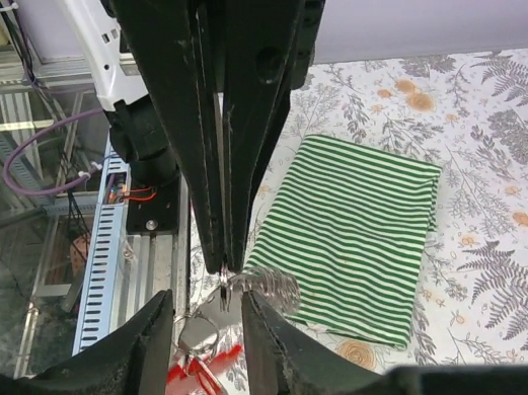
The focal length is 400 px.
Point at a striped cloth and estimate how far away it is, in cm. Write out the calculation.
Pixel: (350, 218)
Endpoints: (266, 217), (421, 259)
Span in the image = sqrt((421 - 266)^2 + (259 - 217)^2) = 161 px
Actual span: about 18.9 cm
Depth = focal length * actual span / span in the image = 400 * 18.9 / 161 = 47.0 cm
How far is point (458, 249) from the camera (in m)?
0.48
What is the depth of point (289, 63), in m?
0.14
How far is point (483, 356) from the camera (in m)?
0.42
